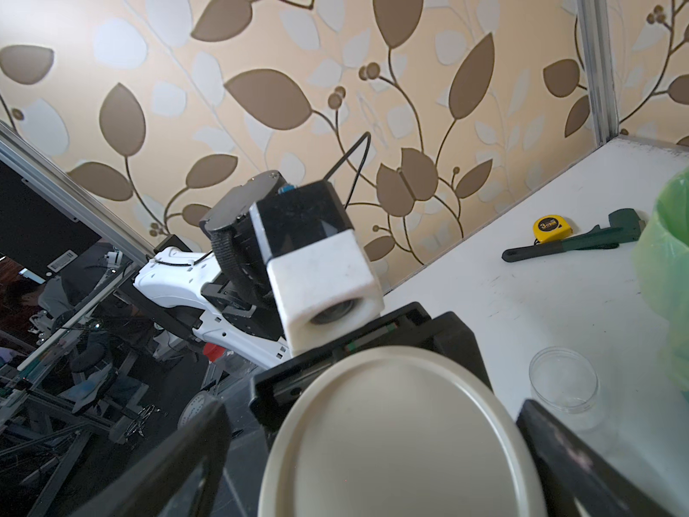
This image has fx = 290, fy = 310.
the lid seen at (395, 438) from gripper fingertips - 1 cm
